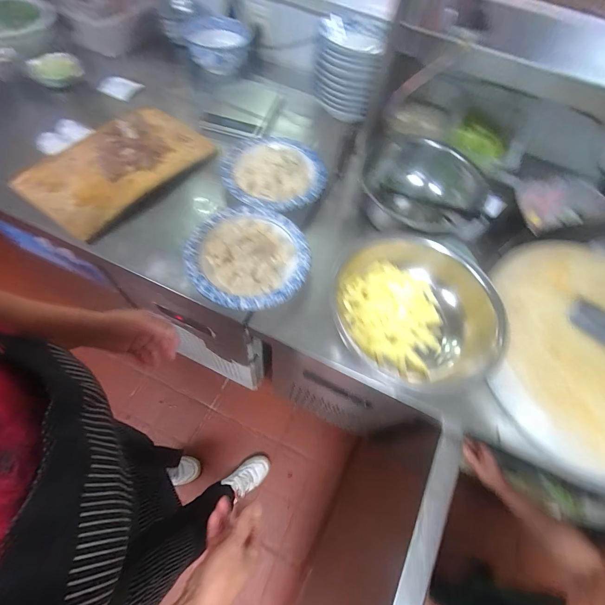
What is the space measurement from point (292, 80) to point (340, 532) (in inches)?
54.11

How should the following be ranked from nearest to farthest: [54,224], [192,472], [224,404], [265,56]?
[54,224] < [265,56] < [192,472] < [224,404]

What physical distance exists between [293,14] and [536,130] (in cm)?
68.5

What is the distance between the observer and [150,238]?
1.921ft

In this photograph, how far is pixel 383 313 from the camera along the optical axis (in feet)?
1.80

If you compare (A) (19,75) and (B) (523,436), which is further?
(A) (19,75)

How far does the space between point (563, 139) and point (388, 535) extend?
3.886 ft

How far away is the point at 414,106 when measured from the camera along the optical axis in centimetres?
78.7

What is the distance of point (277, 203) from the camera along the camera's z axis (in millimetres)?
614

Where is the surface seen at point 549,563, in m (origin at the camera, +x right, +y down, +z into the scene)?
(0.630, 0.665, 0.785)

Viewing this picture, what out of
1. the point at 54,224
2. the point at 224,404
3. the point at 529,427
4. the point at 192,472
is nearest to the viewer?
the point at 529,427

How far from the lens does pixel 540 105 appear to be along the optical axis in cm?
67.9

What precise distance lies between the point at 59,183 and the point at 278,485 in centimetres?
106.8

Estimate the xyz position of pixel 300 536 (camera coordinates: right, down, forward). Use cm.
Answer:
(-0.7, 75.9, 100.0)

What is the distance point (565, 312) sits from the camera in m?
0.52

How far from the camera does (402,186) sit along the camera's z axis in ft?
2.33

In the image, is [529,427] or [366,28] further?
[366,28]

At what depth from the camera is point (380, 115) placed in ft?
2.28

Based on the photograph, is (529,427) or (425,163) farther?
(425,163)

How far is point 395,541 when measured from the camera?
92.6cm

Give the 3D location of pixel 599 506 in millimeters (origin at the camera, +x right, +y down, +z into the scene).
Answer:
(856, 589, 886)

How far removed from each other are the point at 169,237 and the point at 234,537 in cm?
49.1

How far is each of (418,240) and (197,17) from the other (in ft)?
3.15
